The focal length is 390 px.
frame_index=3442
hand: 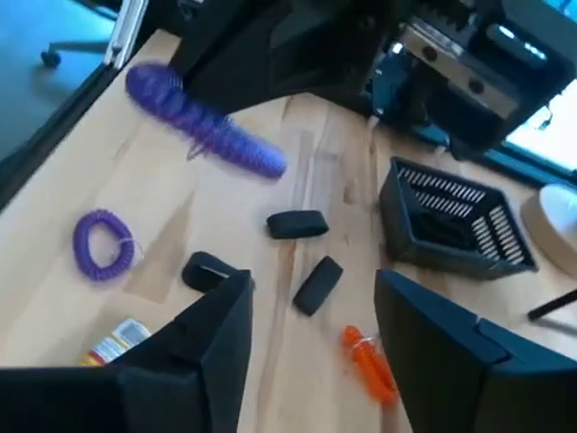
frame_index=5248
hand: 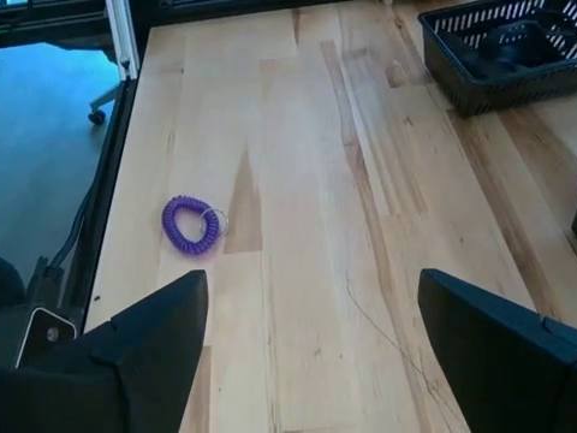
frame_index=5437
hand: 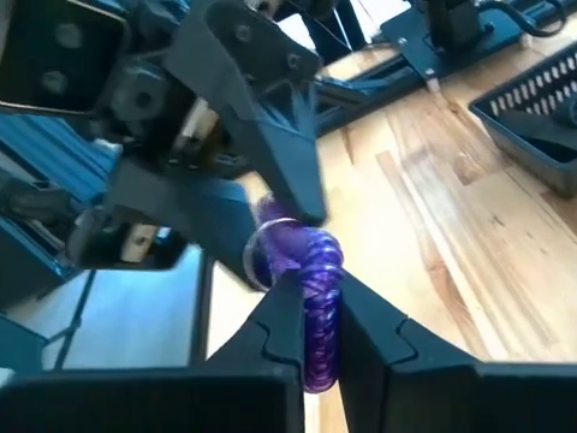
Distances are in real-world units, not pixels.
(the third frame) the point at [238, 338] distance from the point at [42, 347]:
235 cm
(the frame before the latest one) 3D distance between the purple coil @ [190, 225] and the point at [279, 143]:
11 cm
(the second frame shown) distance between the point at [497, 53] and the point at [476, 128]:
9 cm
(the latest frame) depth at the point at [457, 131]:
40 cm
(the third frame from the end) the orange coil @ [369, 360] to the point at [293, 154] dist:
24 cm
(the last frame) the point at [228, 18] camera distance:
13 cm
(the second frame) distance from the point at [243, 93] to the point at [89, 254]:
22 cm
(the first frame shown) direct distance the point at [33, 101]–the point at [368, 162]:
136 cm
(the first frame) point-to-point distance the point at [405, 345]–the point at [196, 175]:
32 cm
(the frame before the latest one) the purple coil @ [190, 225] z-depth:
32 cm
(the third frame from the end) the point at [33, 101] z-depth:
135 cm
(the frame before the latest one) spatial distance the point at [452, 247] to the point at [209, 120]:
26 cm
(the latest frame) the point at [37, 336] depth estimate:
197 cm
